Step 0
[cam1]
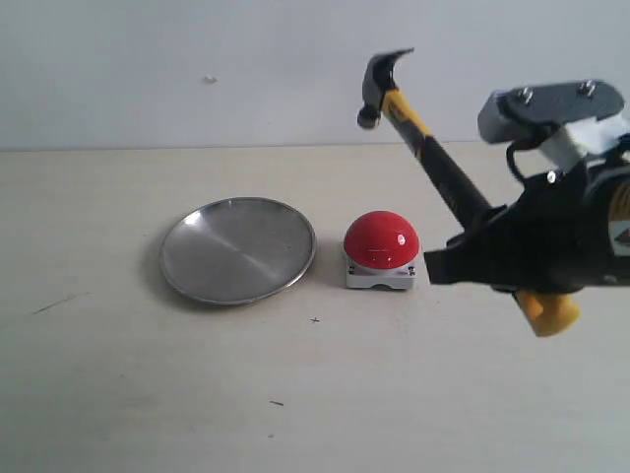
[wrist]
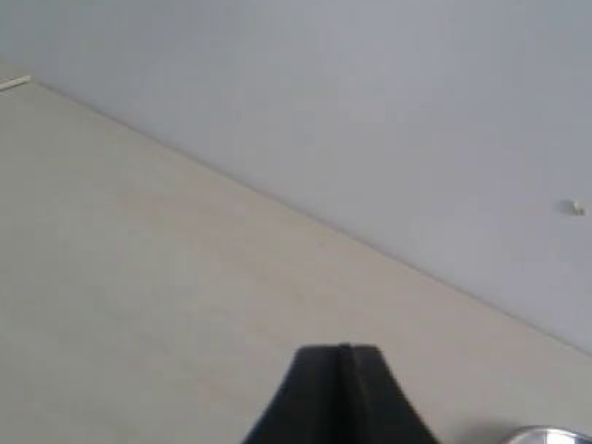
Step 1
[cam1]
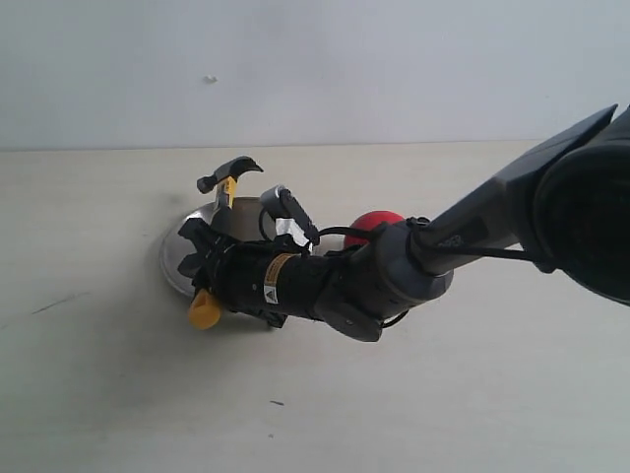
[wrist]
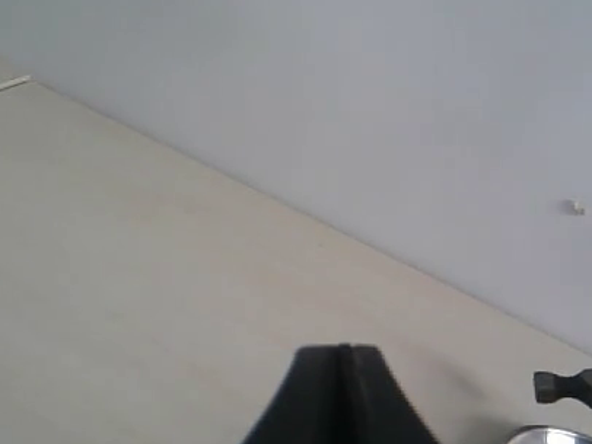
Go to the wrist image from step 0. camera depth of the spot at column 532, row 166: 60.9 cm
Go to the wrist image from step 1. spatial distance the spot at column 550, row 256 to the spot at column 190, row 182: 33.7 cm
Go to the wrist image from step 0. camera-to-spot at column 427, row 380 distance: 54.4 cm
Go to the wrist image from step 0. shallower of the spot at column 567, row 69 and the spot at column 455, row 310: the spot at column 567, row 69
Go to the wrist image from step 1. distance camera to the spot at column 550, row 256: 64.3 cm
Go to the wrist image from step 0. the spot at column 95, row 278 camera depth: 49.3 cm
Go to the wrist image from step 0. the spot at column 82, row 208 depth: 55.9 cm
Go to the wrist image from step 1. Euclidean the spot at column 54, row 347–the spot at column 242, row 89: 31.3 cm
